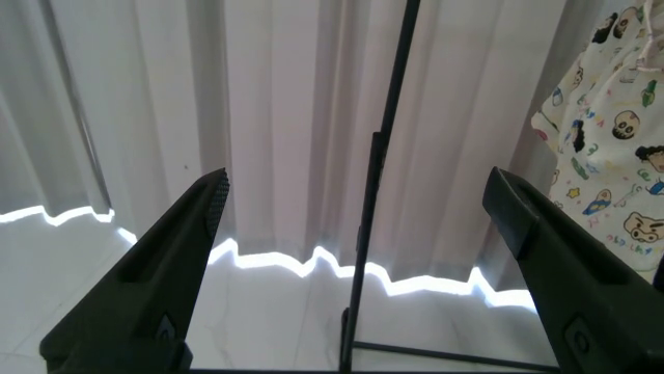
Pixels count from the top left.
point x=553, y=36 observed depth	2.9 feet.
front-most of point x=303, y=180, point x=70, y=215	Point x=303, y=180.
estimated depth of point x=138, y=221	4.3 feet.
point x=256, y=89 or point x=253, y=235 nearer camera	Point x=256, y=89.
